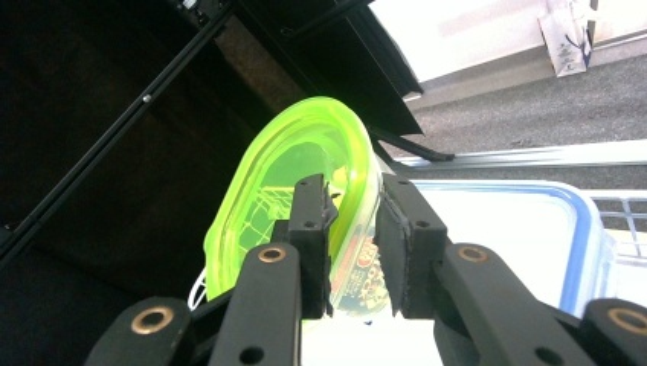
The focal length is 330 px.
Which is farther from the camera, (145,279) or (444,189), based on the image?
(145,279)

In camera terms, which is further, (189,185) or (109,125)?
(189,185)

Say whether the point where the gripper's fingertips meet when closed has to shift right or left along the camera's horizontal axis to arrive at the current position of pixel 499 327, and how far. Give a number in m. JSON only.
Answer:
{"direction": "right", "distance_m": 0.019}

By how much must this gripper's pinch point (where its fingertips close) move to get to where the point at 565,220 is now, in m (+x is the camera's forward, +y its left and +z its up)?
(0.021, -0.089, -0.009)

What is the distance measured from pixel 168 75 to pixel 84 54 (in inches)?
9.00

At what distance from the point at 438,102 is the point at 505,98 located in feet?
1.177

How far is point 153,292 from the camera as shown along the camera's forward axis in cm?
115.2

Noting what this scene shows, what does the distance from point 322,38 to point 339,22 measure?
0.110 m

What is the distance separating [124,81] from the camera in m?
1.042

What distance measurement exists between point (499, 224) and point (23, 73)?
1200 millimetres

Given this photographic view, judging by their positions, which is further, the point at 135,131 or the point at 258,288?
the point at 135,131

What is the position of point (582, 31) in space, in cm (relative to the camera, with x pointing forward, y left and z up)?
(124.9, -98.3, 57.5)

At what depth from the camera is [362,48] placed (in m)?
1.312

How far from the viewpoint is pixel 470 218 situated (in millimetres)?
158

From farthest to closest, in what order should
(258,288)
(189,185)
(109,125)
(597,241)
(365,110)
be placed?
(365,110), (189,185), (109,125), (597,241), (258,288)

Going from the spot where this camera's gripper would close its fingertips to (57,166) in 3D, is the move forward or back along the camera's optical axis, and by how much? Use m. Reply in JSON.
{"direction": "forward", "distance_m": 0.838}

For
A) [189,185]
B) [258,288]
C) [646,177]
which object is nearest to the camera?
[258,288]

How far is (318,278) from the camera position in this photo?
0.269ft

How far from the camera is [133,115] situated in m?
1.028

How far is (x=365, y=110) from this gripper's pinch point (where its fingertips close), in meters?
1.506

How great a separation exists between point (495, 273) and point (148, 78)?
1.242 m

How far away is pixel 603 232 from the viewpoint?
125 mm

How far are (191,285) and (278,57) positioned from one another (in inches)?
38.71

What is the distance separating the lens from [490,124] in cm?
147.6

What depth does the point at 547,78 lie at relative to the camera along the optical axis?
142.6 cm

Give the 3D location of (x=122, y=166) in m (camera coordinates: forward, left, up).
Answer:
(1.067, 0.647, 0.051)

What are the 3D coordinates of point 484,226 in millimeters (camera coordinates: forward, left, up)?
(152, -74, -20)
